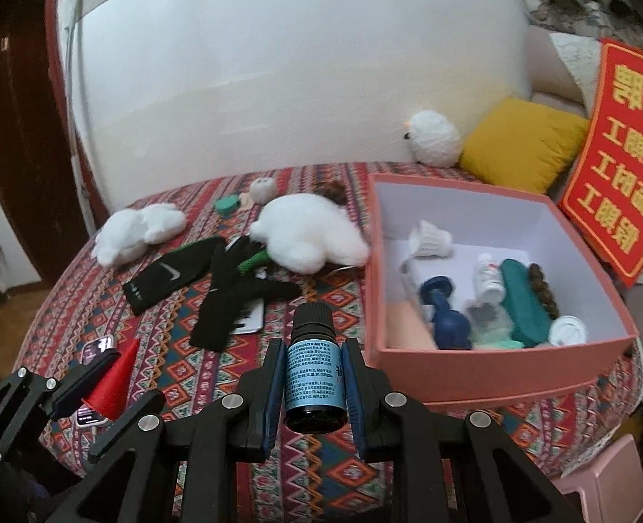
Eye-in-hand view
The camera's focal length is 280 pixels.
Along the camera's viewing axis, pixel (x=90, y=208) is 824 millimeters out.
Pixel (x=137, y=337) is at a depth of 362 millimeters.
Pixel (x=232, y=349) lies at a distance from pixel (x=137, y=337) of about 174 millimeters.
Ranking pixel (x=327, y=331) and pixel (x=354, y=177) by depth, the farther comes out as pixel (x=354, y=177).
